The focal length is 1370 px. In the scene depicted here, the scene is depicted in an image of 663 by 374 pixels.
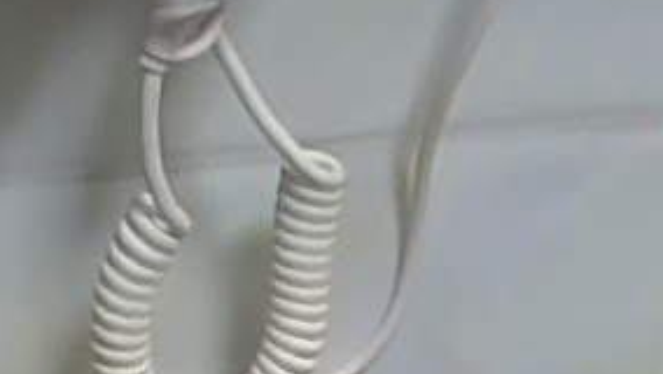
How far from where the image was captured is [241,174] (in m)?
0.469

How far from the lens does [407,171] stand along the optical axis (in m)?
0.486

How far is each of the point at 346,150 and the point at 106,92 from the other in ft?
0.287

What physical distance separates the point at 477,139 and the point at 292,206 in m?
0.079

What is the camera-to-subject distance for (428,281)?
0.515 meters

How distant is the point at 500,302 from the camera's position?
540 millimetres

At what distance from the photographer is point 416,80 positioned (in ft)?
1.896

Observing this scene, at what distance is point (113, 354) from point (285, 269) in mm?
65

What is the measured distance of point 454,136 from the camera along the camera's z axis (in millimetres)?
478

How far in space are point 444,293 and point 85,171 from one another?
0.145 meters

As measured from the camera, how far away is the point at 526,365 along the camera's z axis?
56.0cm

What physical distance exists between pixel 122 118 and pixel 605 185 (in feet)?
0.595

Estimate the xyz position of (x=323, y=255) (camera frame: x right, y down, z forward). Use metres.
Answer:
(-0.003, 0.022, 0.449)

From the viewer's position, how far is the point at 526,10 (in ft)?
2.093

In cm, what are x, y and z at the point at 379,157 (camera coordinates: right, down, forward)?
(1.6, -1.0, 47.6)

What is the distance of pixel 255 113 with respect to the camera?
43.1 cm

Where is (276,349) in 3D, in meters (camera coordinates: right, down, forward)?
(-0.019, 0.056, 0.470)
